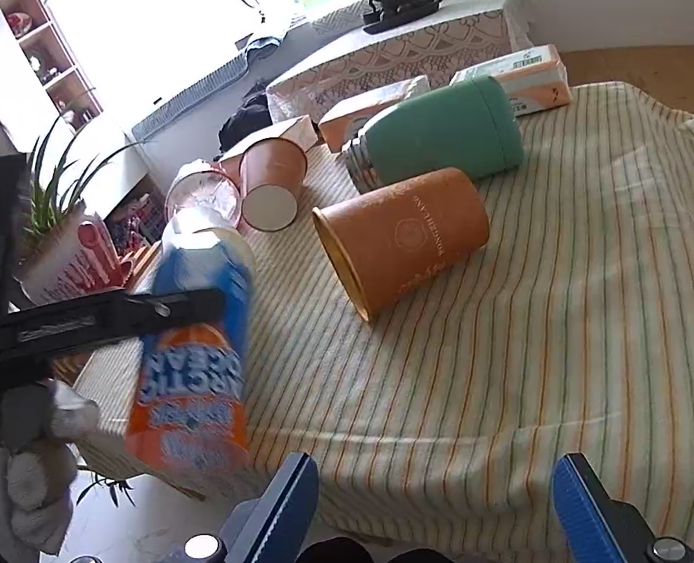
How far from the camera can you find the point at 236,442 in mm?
196

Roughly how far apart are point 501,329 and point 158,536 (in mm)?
1339

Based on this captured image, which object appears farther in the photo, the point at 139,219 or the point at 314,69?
the point at 139,219

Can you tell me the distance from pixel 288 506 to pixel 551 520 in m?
0.110

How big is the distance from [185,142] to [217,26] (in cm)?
73.5

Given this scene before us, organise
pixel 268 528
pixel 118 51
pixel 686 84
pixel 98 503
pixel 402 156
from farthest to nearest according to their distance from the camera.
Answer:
pixel 118 51 → pixel 98 503 → pixel 686 84 → pixel 402 156 → pixel 268 528

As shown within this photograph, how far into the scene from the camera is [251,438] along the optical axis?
0.237 m

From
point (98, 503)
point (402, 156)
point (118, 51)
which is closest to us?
point (402, 156)

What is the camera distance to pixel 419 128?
29.2cm

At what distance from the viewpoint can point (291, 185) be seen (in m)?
0.397

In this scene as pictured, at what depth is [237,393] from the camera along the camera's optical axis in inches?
8.27

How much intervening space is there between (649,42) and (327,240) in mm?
1703

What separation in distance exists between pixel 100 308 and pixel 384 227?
13.9 cm

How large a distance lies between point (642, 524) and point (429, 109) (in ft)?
0.933

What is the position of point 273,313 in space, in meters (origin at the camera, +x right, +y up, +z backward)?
(-0.054, -0.022, -0.318)

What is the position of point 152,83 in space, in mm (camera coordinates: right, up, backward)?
(-1339, 1333, -2533)

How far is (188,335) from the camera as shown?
0.203 m

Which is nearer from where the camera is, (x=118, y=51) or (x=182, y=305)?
(x=182, y=305)

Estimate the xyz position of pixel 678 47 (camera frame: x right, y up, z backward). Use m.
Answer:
(1.137, 0.941, -1.122)

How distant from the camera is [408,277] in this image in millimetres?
229

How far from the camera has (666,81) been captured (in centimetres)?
94.5

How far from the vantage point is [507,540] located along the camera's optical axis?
156 mm

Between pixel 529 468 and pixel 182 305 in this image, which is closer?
pixel 529 468
